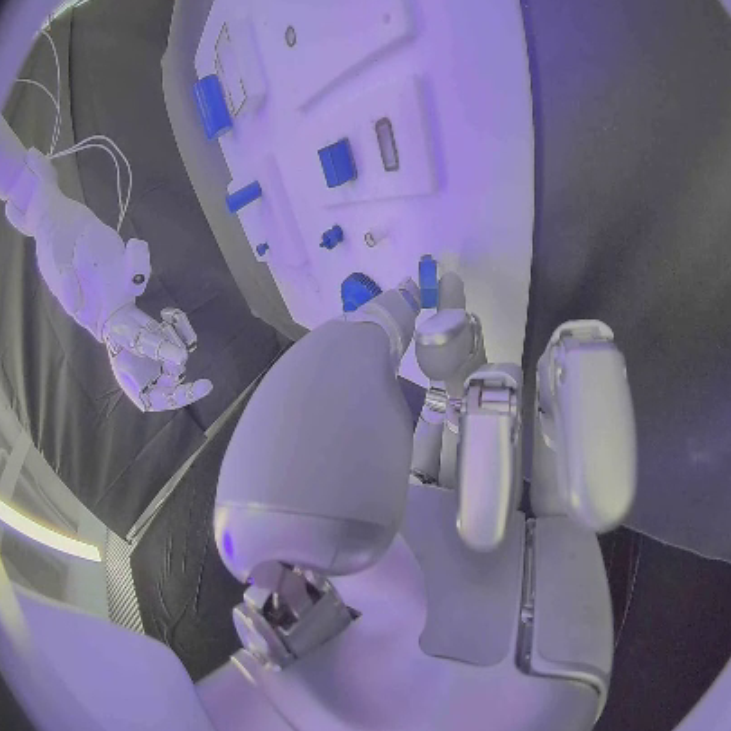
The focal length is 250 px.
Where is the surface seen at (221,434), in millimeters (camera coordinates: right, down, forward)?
(-747, 288, 1147)

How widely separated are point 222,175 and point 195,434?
1161 mm

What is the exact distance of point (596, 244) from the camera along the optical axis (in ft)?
0.247

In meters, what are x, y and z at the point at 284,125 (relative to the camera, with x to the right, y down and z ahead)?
(-0.074, -0.159, 0.163)

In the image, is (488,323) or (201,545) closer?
(488,323)

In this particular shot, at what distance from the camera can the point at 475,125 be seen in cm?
8.2

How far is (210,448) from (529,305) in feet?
4.496

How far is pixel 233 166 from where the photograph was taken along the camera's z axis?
0.878 feet

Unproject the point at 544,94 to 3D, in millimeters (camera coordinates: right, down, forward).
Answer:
(70, -89, 57)

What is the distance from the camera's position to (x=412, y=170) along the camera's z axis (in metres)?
0.112

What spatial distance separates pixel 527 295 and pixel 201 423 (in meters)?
1.489

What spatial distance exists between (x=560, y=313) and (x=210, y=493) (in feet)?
4.072

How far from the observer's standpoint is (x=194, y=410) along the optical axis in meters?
1.140

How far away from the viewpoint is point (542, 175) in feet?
0.257

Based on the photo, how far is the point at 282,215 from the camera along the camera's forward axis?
22.9cm

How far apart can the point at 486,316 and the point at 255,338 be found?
1403mm

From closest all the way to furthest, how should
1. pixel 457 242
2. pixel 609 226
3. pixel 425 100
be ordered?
pixel 609 226
pixel 425 100
pixel 457 242

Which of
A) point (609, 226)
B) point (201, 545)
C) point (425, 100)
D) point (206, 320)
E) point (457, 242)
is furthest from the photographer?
point (206, 320)

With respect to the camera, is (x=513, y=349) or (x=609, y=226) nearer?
(x=609, y=226)

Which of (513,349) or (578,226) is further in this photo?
(513,349)

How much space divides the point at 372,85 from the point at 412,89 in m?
0.031

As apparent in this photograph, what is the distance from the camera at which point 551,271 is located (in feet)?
0.329

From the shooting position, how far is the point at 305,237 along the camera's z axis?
243 mm
